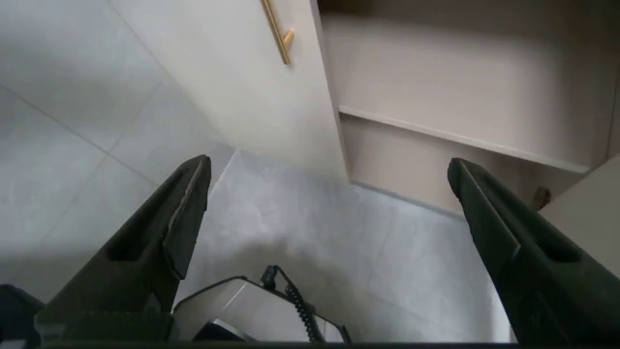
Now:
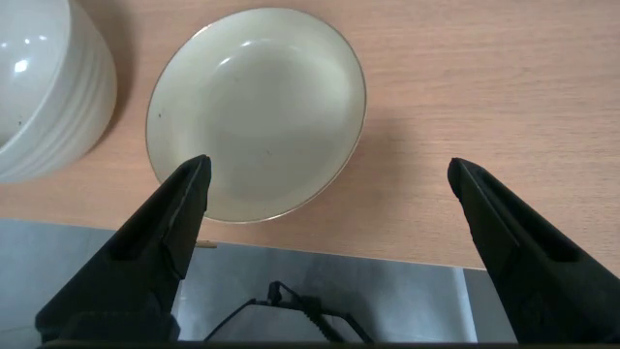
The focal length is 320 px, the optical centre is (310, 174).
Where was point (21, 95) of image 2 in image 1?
out of view
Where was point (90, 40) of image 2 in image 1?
out of view
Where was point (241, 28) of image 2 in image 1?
out of view
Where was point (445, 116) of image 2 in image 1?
out of view
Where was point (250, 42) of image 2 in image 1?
out of view
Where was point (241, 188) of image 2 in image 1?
out of view
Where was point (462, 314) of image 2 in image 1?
[491, 307]
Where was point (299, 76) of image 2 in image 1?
out of view
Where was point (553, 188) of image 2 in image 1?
out of view
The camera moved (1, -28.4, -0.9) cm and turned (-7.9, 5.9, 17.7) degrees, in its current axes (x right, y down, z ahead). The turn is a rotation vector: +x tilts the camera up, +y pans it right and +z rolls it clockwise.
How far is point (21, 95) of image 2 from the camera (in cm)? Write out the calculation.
In image 1: out of view, so can't triangulate
Depth ≈ 24.8 cm
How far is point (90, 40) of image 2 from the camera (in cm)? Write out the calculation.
In image 1: out of view, so can't triangulate
Depth ≈ 19.7 cm
